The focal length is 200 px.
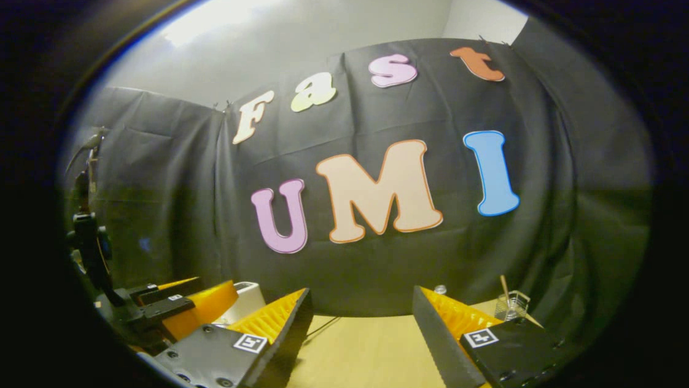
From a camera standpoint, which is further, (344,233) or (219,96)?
(219,96)

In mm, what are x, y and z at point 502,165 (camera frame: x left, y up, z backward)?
(-496, 119, -471)

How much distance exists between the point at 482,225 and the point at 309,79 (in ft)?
3.204

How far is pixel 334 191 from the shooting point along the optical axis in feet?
2.106

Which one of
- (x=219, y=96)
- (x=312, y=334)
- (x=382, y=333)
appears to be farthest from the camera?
(x=219, y=96)

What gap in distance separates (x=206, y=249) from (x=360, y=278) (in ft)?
2.530

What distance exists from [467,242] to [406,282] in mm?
236

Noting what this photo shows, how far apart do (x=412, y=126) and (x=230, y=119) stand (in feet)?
3.244

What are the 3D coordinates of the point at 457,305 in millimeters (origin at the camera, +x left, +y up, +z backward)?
(-74, -83, -94)

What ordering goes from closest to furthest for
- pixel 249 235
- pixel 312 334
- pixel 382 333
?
pixel 382 333, pixel 312 334, pixel 249 235

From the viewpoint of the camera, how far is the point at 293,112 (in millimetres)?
769

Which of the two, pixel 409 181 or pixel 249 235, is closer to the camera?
pixel 409 181

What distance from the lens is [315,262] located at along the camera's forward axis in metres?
0.646

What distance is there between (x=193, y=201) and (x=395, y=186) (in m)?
0.931

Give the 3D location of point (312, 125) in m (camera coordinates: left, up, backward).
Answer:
(0.129, 0.305, -0.720)

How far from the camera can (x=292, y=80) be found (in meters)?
0.817

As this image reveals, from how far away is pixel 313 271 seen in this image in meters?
0.646

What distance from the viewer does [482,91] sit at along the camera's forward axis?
1.681 feet

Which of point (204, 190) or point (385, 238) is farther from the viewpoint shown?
point (204, 190)

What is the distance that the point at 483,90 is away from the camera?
1.676ft

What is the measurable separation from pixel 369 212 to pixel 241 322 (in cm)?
53.2

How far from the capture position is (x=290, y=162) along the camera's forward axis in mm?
727

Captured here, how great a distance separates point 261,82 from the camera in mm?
909
